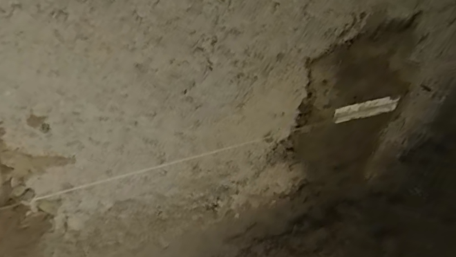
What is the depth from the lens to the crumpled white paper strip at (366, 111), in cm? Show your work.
Opposite edges: (333, 116), (398, 100)
True size across the view ≈ 9.4 cm
Apparent size = sqrt((398 - 333)^2 + (116 - 100)^2) = 67 px
Focal length ≈ 410 px
Depth = focal length * true size / apparent size = 410 * 9.4 / 67 = 57.5 cm
